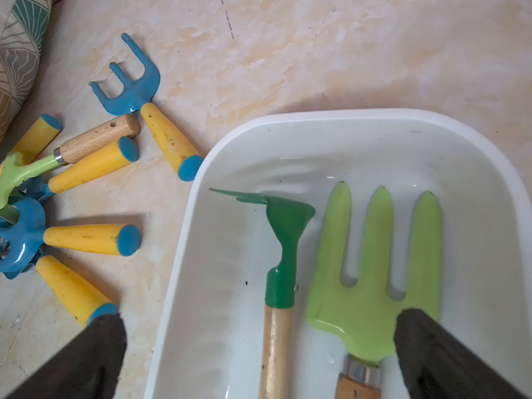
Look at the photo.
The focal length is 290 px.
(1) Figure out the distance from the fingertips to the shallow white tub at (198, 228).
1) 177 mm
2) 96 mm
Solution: 2
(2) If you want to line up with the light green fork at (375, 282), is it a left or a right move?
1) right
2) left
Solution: 1
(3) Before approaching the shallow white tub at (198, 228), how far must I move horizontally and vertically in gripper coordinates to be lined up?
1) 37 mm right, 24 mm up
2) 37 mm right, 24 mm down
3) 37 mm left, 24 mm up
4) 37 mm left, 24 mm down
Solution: 4
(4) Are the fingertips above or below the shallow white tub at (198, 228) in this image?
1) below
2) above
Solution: 1
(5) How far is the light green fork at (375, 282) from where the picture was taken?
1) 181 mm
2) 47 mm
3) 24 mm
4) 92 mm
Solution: 1
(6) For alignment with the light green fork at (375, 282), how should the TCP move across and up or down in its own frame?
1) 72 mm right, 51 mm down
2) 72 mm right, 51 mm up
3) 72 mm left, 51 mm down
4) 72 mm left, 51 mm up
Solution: 1
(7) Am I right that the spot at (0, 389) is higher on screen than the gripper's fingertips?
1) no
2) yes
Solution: 1
